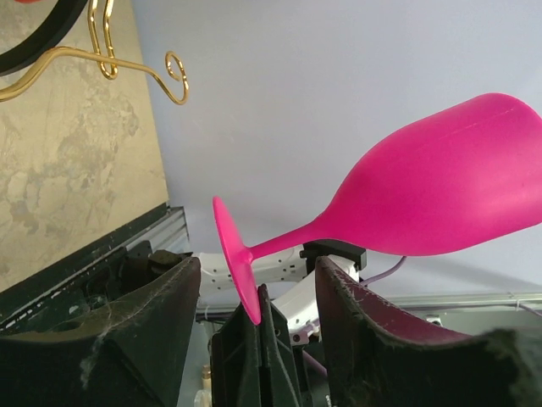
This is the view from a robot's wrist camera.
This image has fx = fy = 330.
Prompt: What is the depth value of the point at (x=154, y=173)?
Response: 30.1 inches

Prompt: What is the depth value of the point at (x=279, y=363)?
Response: 8.0 inches

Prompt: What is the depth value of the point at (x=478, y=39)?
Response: 26.2 inches

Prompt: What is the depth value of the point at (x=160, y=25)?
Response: 30.0 inches

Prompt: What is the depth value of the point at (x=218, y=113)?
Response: 31.3 inches

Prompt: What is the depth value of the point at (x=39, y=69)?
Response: 6.0 inches

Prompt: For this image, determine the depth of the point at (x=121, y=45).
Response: 26.3 inches

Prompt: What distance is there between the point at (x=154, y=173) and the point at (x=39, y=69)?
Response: 25.1 inches

